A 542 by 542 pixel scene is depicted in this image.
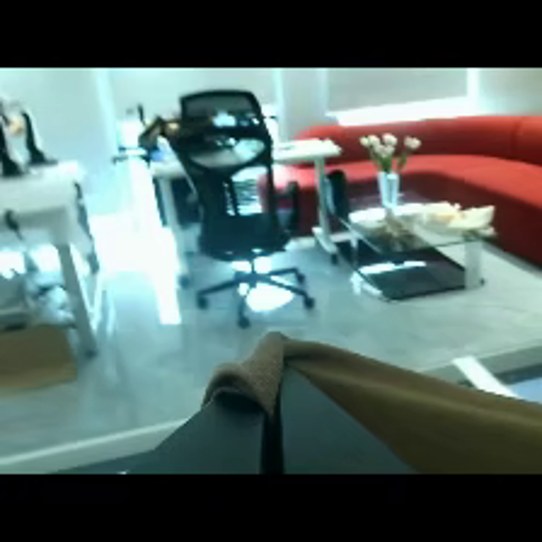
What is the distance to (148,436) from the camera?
1.11m
